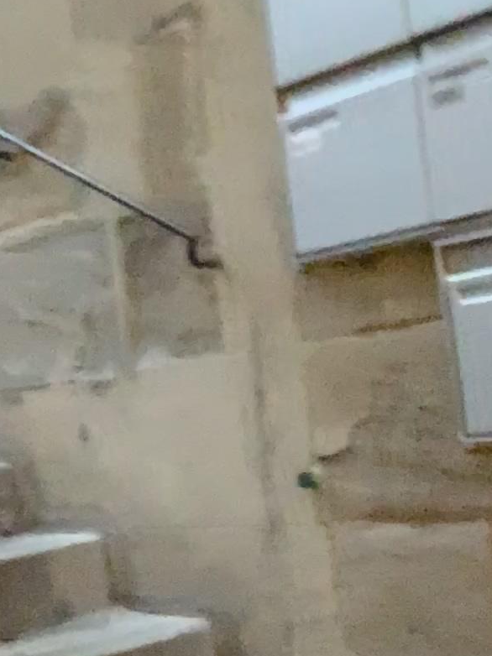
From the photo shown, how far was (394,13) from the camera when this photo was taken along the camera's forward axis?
225 cm

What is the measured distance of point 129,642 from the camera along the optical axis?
7.91ft

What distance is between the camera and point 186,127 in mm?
2655

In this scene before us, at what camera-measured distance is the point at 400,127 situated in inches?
88.1

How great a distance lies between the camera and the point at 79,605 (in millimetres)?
2691

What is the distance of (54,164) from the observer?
295 centimetres

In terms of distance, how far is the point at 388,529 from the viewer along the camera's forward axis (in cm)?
233

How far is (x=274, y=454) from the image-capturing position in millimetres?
2489

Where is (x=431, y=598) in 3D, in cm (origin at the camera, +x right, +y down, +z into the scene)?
(30, 45, 227)

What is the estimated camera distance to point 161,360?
2718mm
